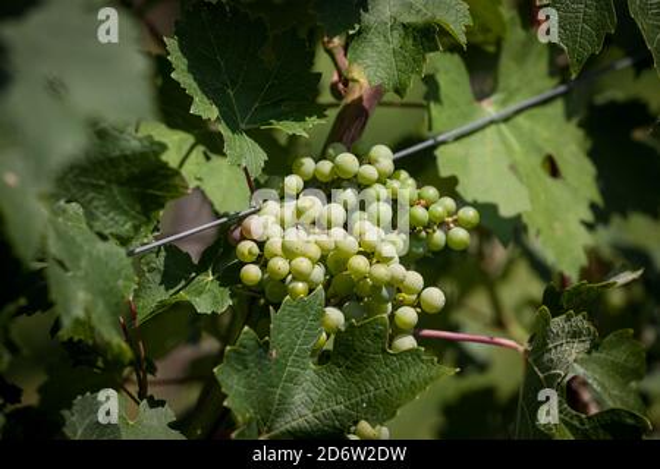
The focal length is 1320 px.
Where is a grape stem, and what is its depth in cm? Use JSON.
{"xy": [473, 339], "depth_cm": 69.6}
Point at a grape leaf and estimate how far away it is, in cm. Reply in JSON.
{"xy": [521, 150], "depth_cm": 81.2}
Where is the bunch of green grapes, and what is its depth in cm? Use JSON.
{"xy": [354, 241], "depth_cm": 63.4}
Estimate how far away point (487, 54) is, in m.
0.84
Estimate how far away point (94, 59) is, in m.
0.50
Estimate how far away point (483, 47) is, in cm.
83.9
